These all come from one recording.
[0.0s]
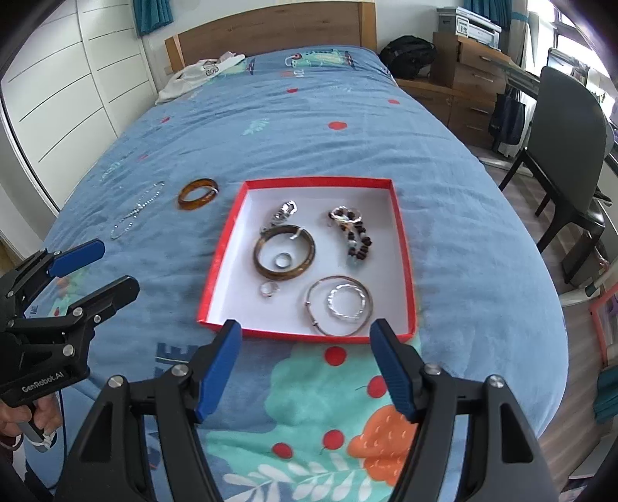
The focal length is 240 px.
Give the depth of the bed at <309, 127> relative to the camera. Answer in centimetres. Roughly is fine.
~48 cm.
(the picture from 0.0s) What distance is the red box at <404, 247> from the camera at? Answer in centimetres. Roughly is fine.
~23 cm.
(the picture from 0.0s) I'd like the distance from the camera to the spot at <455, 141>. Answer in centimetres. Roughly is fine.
~44 cm.
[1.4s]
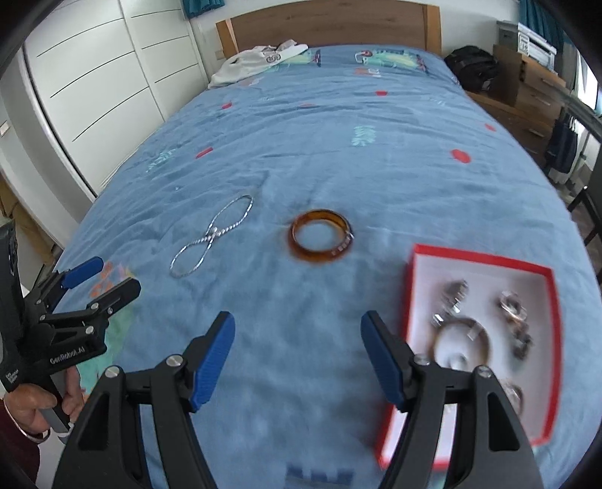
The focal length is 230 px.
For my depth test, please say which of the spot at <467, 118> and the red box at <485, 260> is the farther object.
The spot at <467, 118>.
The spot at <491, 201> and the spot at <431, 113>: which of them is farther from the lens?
The spot at <431, 113>.
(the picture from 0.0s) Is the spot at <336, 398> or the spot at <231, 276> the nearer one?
The spot at <336, 398>.
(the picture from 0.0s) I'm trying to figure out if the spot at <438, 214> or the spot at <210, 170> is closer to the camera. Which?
The spot at <438, 214>.
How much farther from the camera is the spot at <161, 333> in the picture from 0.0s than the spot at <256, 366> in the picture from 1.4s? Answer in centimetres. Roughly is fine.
3 cm.
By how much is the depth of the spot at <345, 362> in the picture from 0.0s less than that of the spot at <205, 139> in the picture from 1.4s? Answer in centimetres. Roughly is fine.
32 cm.
